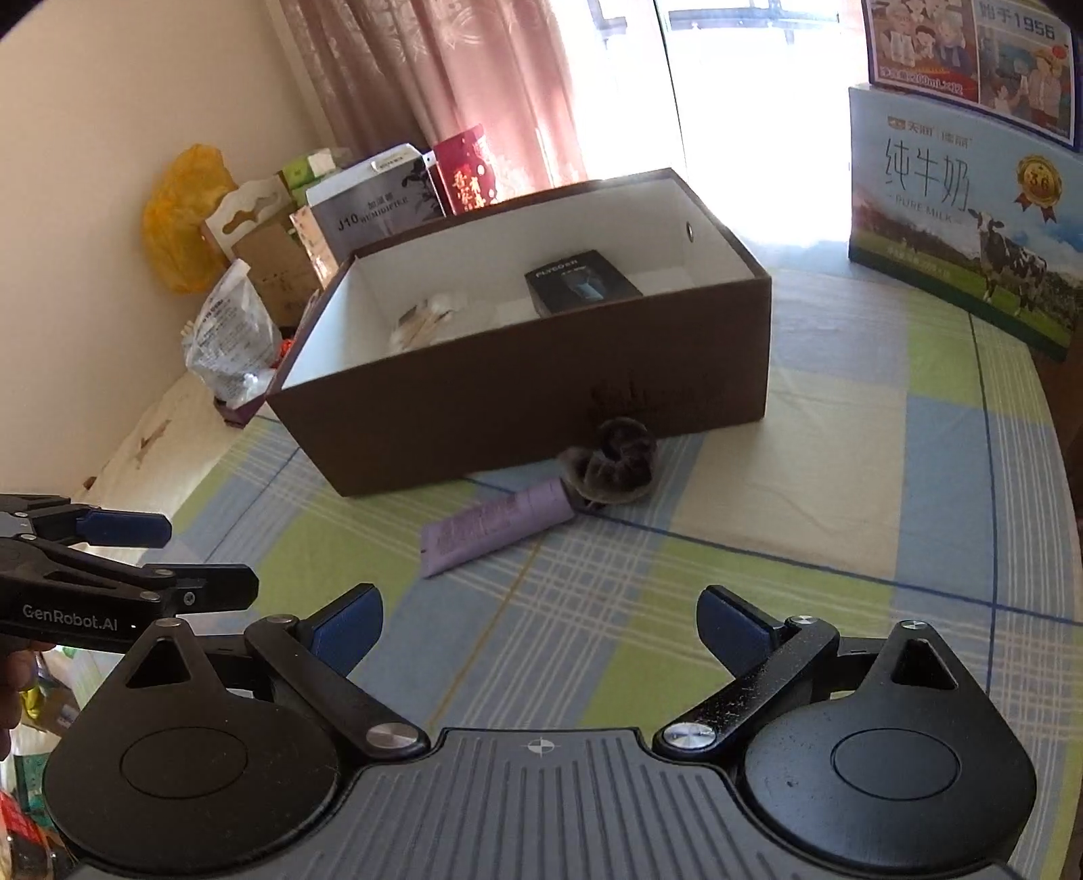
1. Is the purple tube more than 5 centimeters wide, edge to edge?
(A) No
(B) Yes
A
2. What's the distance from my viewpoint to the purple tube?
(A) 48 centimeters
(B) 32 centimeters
B
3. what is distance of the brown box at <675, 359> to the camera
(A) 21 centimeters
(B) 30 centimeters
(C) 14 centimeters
B
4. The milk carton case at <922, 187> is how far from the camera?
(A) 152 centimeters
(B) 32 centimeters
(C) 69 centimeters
B
